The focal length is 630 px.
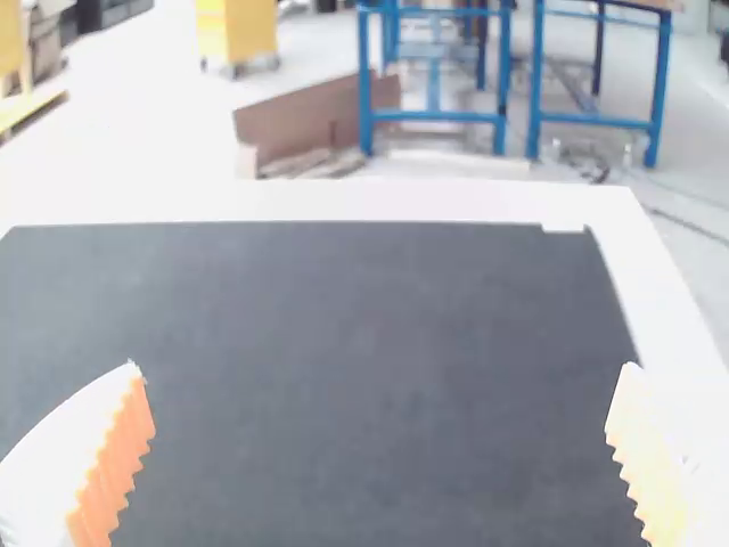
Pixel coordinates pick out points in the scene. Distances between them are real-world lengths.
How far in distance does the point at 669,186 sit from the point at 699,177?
340 millimetres

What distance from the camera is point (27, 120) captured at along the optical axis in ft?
14.203

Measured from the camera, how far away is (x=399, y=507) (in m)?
0.508

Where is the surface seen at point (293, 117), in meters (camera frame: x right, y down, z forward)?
(-0.395, -0.838, 2.999)

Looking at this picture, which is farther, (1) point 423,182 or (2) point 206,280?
(1) point 423,182

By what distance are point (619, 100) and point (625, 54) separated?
192.1cm

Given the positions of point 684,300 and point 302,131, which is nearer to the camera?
point 684,300

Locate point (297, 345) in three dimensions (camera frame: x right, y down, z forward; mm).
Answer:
(-84, 66, 699)

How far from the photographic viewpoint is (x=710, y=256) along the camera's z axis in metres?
2.445

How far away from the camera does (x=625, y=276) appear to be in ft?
2.665

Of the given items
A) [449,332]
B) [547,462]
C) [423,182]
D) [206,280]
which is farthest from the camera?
[423,182]

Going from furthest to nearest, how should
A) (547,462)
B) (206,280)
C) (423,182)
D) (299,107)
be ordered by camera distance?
(299,107) → (423,182) → (206,280) → (547,462)

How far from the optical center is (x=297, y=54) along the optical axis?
519.8 centimetres

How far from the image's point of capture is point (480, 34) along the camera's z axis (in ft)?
13.442

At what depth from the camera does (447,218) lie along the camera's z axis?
96.0 centimetres

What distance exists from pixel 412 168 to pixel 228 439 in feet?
8.220

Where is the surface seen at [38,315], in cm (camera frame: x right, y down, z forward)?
(-46.3, 3.9, 75.3)

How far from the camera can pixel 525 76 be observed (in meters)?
4.305

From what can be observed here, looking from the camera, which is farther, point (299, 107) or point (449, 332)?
point (299, 107)

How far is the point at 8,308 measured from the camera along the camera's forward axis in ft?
2.523

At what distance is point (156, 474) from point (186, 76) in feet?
16.032

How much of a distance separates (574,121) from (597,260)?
2.446 metres

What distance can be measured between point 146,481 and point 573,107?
375.5 cm
